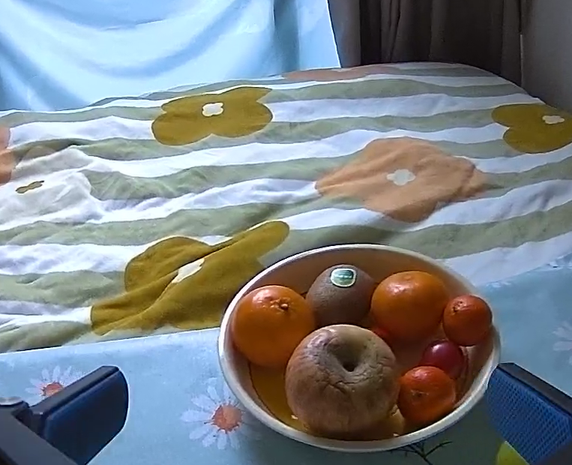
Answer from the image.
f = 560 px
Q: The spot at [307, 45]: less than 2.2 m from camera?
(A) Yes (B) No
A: (A)
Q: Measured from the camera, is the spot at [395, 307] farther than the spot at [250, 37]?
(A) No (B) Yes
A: (A)
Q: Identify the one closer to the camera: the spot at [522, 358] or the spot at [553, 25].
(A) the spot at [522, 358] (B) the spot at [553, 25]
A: (A)
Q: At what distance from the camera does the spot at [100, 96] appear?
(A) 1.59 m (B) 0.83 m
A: (A)
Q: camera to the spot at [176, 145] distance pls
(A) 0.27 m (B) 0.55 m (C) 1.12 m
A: (C)
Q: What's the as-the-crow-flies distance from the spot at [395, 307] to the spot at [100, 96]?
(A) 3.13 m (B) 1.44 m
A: (B)
